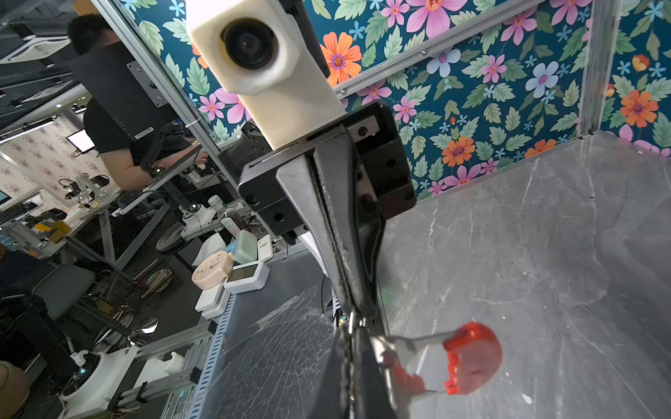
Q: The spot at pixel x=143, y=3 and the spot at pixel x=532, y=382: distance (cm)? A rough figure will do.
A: 99cm.
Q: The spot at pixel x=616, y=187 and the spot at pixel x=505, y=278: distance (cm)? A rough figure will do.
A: 34cm.
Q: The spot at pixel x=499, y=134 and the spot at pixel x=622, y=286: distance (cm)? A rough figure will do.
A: 47cm.
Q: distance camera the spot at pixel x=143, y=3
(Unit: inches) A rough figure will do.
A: 21in.
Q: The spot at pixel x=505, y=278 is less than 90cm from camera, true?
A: Yep.
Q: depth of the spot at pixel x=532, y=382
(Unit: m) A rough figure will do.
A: 0.39m.
